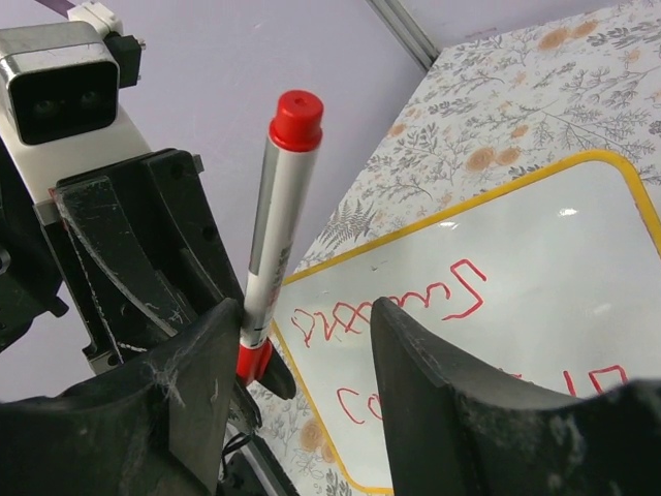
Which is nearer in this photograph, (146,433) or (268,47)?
(146,433)

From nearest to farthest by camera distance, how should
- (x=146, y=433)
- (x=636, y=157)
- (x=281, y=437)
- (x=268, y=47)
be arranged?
(x=146, y=433)
(x=636, y=157)
(x=281, y=437)
(x=268, y=47)

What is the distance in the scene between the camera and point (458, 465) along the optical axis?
0.205 ft

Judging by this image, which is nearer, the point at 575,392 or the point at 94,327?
the point at 94,327

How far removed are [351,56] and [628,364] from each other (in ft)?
2.265

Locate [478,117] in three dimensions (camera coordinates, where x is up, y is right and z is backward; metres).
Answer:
(0.184, 0.208, -0.641)

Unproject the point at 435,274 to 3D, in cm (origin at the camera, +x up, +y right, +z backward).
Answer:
(-1.8, 7.1, -31.0)

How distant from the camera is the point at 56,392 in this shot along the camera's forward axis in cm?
66.1

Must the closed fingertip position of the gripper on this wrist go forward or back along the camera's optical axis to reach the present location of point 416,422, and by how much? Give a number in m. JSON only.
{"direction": "back", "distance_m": 0.064}

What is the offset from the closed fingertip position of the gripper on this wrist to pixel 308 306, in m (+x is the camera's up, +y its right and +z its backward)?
(-0.030, -0.011, -0.237)

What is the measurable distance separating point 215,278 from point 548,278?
0.195m

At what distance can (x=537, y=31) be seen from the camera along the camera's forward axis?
656 mm

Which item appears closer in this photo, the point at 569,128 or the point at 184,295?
the point at 184,295

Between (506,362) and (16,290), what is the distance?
0.310 metres

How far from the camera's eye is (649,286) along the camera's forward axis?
0.797 feet

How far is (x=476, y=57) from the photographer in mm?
731

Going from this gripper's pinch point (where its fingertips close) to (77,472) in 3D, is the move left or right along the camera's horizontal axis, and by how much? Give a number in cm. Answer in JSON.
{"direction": "left", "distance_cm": 2.1}

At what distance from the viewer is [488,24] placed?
73.1 centimetres

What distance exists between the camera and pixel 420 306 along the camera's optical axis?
12.74 inches

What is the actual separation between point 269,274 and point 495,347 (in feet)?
0.752

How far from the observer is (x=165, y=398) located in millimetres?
72

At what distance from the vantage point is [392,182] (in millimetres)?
705

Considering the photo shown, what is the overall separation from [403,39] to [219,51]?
35.2 cm

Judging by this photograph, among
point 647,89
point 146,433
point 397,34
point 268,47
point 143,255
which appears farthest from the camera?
point 397,34

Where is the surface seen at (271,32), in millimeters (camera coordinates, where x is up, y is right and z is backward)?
(348, -97, -719)

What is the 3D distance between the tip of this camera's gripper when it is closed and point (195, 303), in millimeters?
77

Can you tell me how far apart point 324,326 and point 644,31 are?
19.31 inches
